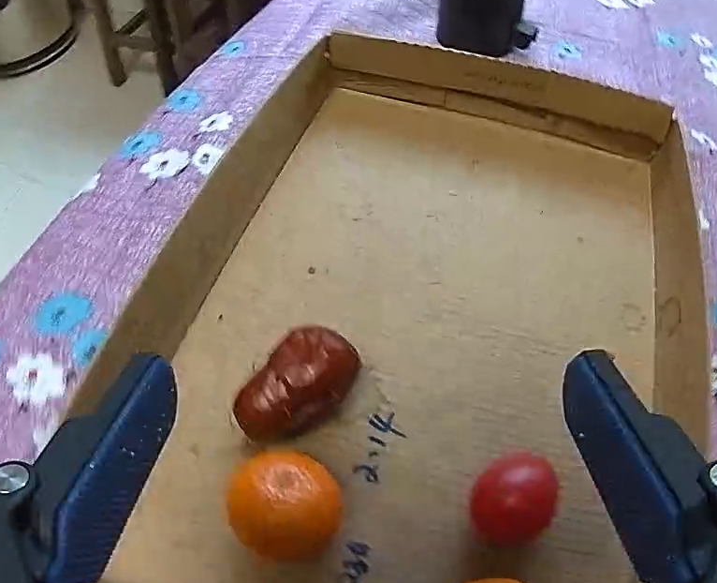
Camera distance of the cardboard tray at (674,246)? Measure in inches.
9.4in or so.
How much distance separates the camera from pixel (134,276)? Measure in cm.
Its depth is about 23.7cm.
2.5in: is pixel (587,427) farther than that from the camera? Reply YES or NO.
YES
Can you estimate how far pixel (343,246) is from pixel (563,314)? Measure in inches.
roughly 4.0in
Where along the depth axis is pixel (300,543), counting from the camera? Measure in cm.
Depth: 16.3cm.
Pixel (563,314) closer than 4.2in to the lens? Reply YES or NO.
NO
